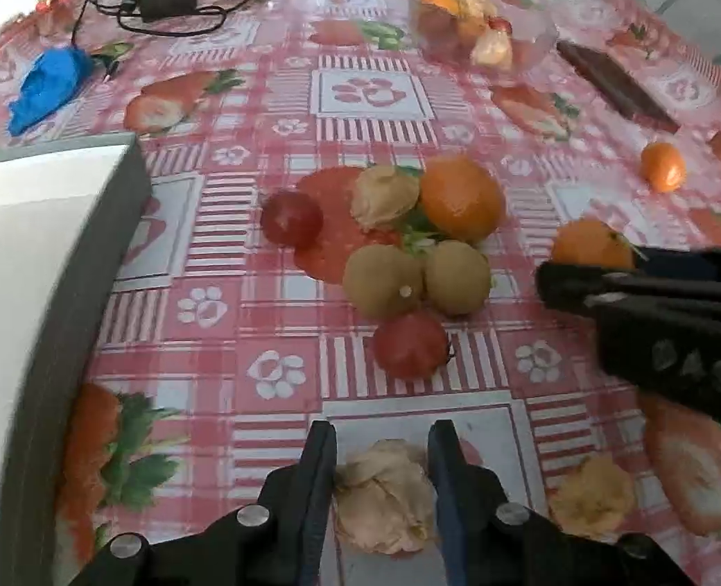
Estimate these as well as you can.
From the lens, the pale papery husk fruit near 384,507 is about 10.2 centimeters away.
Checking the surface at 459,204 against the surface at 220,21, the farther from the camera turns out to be the surface at 220,21.
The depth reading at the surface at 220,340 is 14.7 centimeters.
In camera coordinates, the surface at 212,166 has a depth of 20.3 centimeters.
